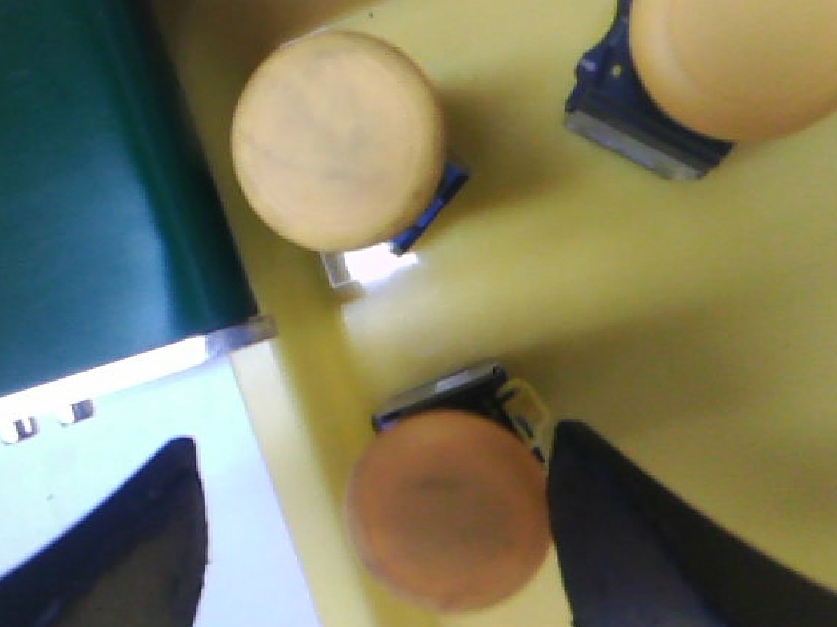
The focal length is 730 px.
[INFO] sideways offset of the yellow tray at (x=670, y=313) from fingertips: Right: 0.077 m
